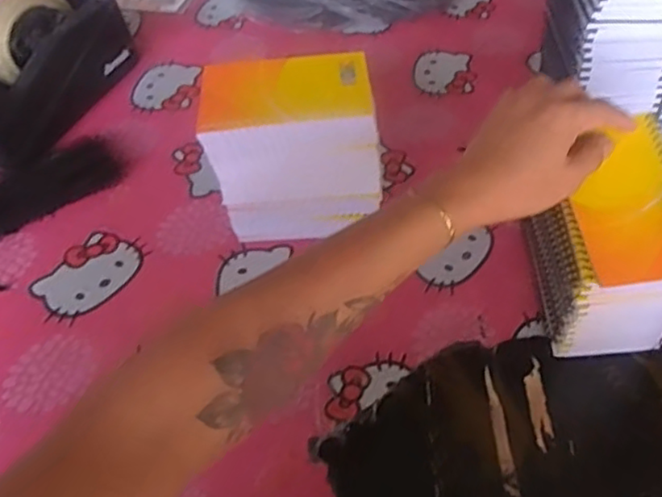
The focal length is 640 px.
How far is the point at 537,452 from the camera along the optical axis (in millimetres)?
479

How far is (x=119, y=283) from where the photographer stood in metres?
0.613

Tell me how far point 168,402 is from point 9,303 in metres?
0.332

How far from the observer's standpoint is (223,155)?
1.661 feet

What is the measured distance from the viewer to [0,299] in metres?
0.613

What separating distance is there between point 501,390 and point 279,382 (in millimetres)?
216

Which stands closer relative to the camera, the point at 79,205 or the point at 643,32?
the point at 643,32

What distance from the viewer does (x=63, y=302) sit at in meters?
0.605

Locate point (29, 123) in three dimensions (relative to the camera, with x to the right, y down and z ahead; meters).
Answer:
(-0.297, -0.131, 0.690)

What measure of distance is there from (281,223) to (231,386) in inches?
10.18

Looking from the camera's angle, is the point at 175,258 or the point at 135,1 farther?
the point at 135,1

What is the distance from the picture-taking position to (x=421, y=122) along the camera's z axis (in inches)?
26.88

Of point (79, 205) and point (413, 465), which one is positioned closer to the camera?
point (413, 465)

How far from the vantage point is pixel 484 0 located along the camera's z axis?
2.635 feet

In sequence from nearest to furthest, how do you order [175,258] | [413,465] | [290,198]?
[413,465], [290,198], [175,258]

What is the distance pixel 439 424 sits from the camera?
49.9 centimetres

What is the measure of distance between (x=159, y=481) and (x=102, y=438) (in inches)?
1.33

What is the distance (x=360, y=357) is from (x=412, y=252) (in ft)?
0.570

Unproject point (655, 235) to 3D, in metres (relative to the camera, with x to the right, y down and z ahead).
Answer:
(0.224, -0.008, 0.409)

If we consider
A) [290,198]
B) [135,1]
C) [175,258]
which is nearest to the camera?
[290,198]

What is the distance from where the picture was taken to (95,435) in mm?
325

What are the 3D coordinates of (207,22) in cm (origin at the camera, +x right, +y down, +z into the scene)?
(-15.6, -29.6, 83.3)

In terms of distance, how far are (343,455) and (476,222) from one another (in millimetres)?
212
